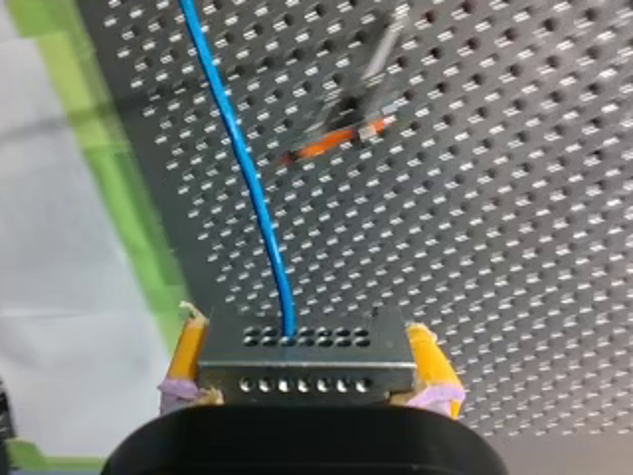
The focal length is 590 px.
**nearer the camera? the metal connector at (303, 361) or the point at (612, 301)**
the metal connector at (303, 361)

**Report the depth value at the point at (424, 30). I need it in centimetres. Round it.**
34 cm

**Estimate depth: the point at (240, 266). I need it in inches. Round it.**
18 in

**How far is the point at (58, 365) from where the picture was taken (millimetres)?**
599 mm

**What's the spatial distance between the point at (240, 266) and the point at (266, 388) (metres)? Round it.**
0.35 m

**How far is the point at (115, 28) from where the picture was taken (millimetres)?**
383 mm

